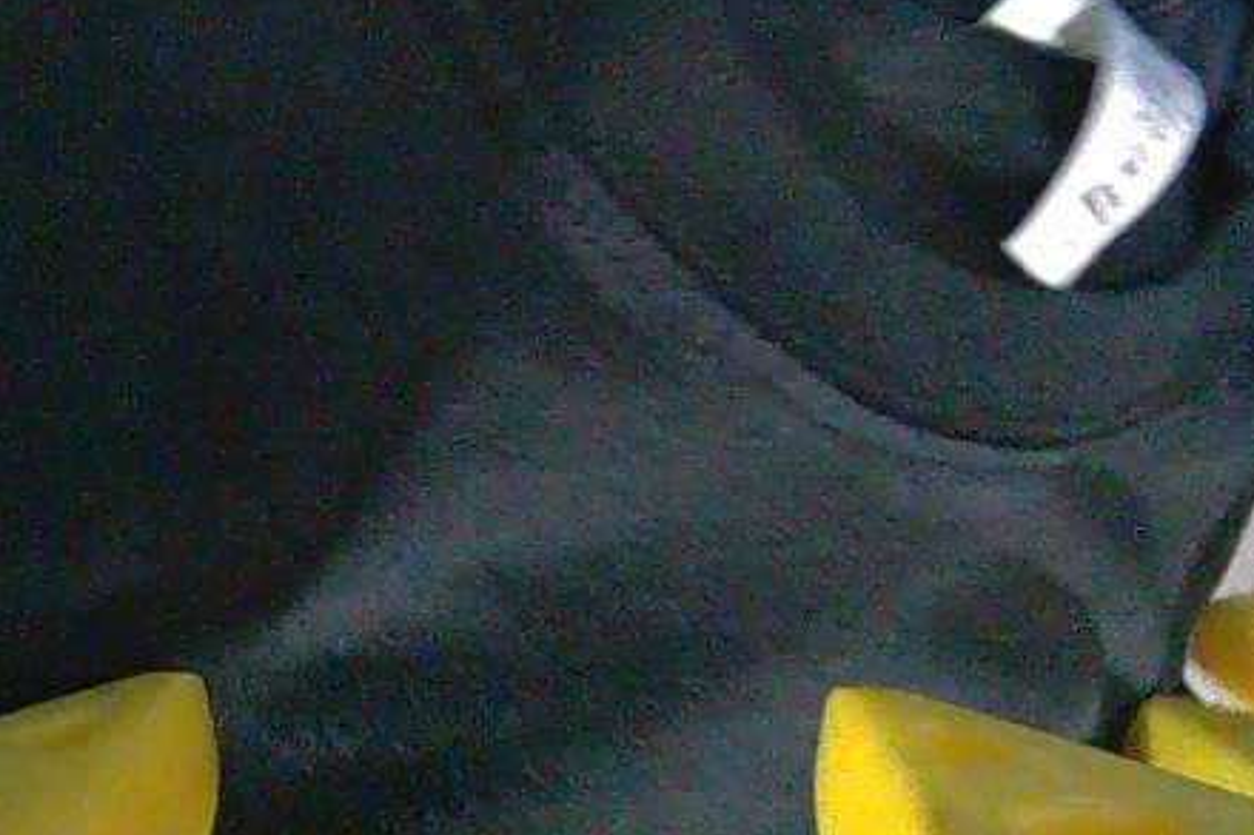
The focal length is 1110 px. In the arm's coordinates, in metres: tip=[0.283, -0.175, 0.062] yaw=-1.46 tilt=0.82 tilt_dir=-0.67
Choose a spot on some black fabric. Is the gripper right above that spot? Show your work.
Black fabric: pixel (420, 180)
Going straight down, the gripper lands at: (267, 642)
Gap right in the image ≈ 0.004 m
Gap up in the image ≈ 0.052 m
Image right, in the arm's axes = (cos(yaw), sin(yaw)) = (cos(-1.46), sin(-1.46)) = (0.111, -0.994)
Image up, in the arm's axes = (-sin(yaw), cos(yaw)) = (0.994, 0.111)
Move = gap right * image right + gap up * image up = 0.004 * (0.111, -0.994) + 0.052 * (0.994, 0.111) = (0.052, 0.002) m
Goal = tip + move = (0.283, -0.175) + (0.052, 0.002) = (0.335, -0.173) m
Distance to move = sqrt(0.052^2 + 0.002^2) = 0.052 m
Lined up (within 0.02 m)? 0.052 >= 0.02, so no
